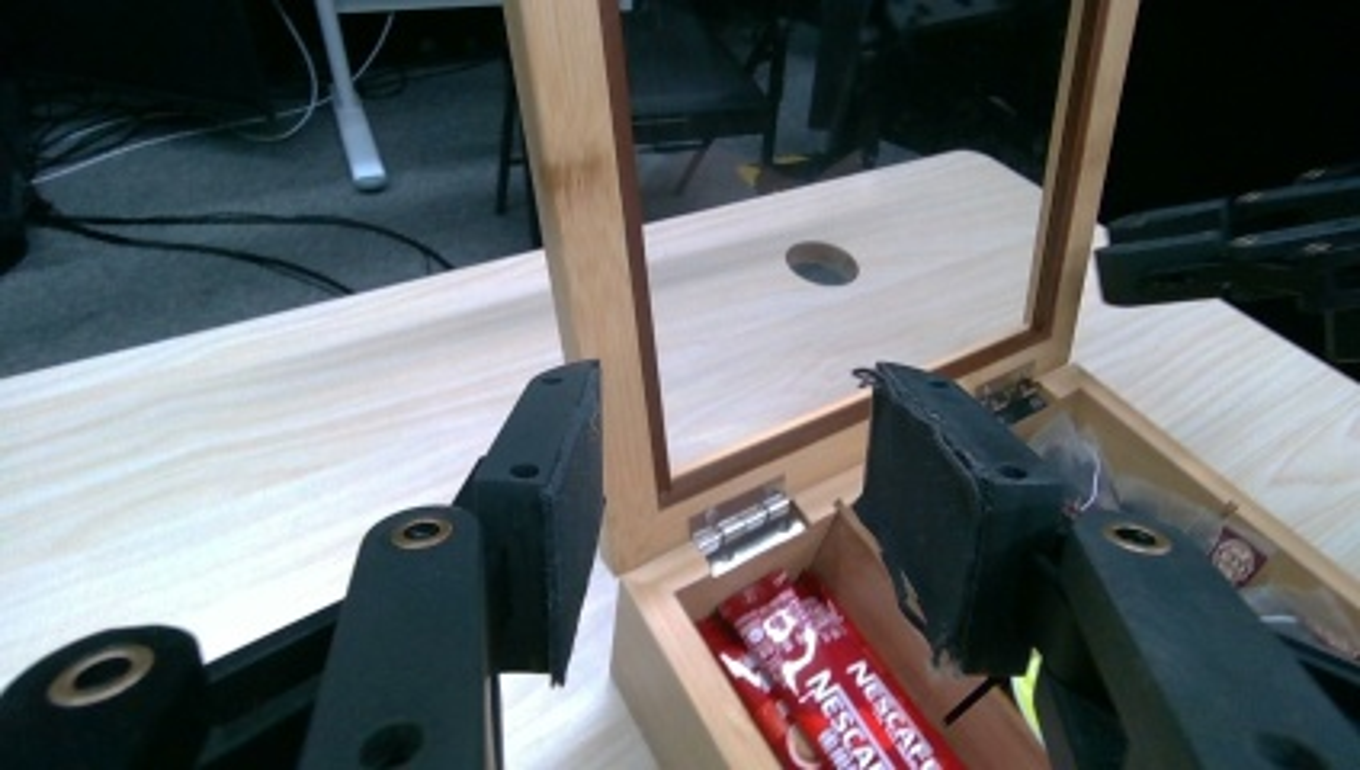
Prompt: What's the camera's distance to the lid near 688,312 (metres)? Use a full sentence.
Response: The z-distance from the camera to the lid near 688,312 is 0.205 metres.

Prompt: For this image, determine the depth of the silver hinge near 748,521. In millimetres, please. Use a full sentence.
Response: The range from the camera to the silver hinge near 748,521 is 231 millimetres.

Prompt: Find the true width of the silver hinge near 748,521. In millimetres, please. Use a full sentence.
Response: From the image, the width of the silver hinge near 748,521 is estimated at 20 millimetres.

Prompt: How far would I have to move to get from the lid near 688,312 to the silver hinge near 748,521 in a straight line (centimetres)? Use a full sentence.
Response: The 3D distance between the lid near 688,312 and the silver hinge near 748,521 comes to 7.4 centimetres.

